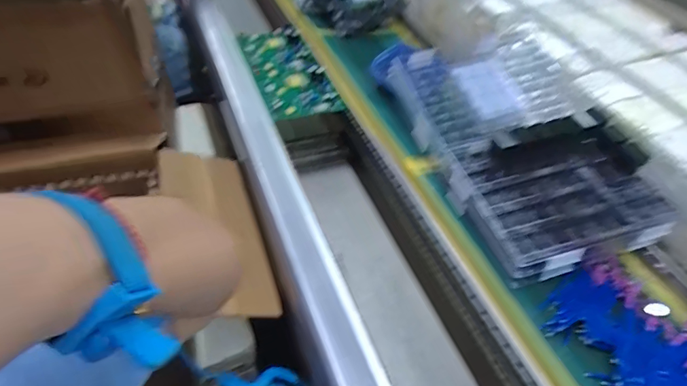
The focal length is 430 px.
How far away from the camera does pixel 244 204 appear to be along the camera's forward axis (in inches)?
20.79

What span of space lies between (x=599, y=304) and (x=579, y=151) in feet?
0.577

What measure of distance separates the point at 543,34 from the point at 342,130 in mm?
373

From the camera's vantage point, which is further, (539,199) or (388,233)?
(388,233)

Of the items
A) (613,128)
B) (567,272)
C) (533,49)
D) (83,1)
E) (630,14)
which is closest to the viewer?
(567,272)

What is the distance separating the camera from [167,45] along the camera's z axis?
1108mm

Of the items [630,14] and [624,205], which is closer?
[624,205]

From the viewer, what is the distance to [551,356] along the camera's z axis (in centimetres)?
39.2

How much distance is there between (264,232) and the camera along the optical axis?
1.682 feet

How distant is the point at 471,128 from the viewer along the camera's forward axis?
0.560m

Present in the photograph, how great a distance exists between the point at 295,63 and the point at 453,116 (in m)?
0.323

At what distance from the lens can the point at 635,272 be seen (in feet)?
1.558

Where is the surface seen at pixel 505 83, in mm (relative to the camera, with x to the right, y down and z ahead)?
(227, -153, 607)

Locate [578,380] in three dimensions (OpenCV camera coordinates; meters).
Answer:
(0.207, 0.165, 0.377)

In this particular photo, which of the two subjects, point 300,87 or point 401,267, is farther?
point 300,87

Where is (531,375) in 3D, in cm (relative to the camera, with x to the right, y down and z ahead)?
(17.2, 16.7, 39.2)

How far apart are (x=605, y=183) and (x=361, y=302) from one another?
32.0 centimetres

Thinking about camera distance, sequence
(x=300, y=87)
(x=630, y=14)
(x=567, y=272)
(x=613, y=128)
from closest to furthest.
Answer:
(x=567, y=272) < (x=613, y=128) < (x=300, y=87) < (x=630, y=14)

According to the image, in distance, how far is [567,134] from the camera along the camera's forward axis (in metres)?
0.508

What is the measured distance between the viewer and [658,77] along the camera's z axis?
648 mm

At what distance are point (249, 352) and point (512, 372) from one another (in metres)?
0.377

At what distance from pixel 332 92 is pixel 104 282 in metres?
0.573

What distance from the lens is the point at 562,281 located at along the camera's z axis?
17.69 inches
